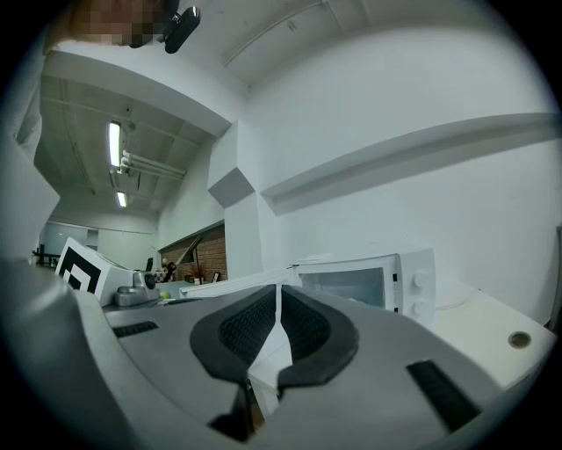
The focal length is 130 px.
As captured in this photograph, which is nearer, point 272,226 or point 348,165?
point 348,165

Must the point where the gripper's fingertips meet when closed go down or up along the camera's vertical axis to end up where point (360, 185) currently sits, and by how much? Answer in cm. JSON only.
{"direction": "up", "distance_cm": 26.0}

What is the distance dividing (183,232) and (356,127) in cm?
244.7

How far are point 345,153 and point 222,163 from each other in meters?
0.829

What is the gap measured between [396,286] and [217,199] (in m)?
1.195

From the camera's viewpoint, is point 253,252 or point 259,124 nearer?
point 253,252

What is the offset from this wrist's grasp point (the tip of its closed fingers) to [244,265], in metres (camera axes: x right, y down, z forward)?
(-0.234, 0.243, 0.746)

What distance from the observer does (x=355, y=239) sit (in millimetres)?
653

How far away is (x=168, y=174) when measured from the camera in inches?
88.78

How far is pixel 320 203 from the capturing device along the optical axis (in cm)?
79.4

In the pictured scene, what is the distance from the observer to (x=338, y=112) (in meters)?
0.603

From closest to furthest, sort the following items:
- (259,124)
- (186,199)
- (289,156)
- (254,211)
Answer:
(289,156) < (254,211) < (259,124) < (186,199)

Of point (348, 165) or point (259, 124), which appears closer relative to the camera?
point (348, 165)

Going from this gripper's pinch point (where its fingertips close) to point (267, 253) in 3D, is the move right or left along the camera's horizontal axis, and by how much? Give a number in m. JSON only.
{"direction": "left", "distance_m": 0.073}

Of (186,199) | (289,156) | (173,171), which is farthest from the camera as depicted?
(173,171)

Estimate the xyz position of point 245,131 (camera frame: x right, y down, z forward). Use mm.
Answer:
(-280, -725, 924)

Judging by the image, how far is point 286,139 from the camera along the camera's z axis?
2.619 feet

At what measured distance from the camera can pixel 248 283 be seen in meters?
0.317

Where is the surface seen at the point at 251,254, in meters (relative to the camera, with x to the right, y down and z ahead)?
(-0.184, 0.208, 0.824)

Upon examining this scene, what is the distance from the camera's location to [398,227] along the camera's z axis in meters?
0.534

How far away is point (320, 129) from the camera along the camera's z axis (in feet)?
2.170

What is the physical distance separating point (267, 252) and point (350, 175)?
0.683 m

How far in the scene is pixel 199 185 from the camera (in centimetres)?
165.8

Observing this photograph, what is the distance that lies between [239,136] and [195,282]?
5.147 feet

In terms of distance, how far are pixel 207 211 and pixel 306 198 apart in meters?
1.144

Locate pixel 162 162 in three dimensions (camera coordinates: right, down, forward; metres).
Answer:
(-2.577, -1.303, 2.170)

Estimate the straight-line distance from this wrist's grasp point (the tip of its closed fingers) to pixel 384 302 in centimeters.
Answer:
41.4
